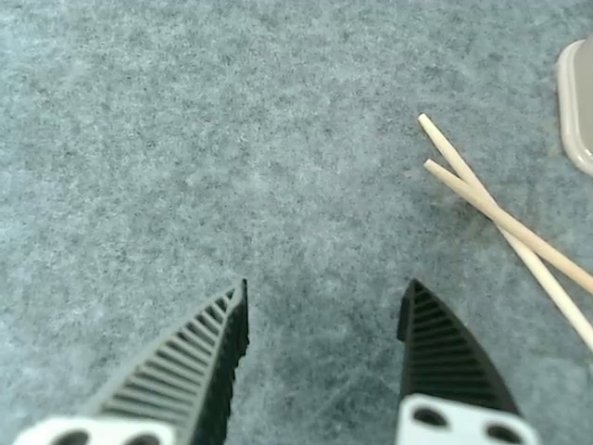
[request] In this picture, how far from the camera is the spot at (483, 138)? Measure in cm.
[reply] ~16.5 cm
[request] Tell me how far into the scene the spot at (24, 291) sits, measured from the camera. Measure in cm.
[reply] ~15.1 cm
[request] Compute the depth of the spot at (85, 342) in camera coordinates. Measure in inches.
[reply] ~5.8 in
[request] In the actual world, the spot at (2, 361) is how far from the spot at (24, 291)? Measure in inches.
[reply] ~1.0 in
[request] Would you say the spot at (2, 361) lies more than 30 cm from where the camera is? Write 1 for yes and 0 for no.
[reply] 0
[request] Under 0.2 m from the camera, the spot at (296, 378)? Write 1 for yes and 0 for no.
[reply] 1
